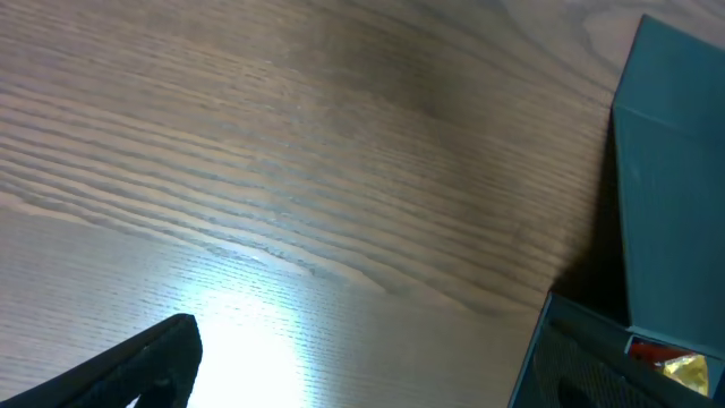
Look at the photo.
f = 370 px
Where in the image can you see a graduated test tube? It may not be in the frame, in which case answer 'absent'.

absent

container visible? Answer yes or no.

Yes.

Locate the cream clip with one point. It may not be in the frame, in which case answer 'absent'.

absent

